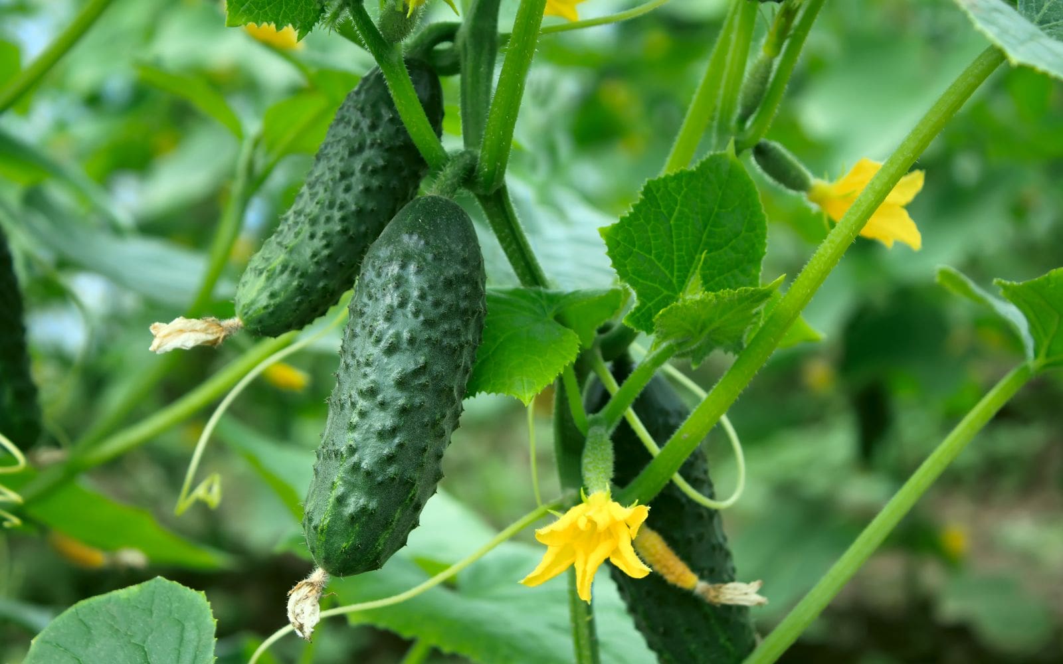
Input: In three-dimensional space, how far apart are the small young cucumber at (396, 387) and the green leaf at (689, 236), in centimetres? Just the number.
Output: 8.3
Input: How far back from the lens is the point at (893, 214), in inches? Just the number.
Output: 17.7
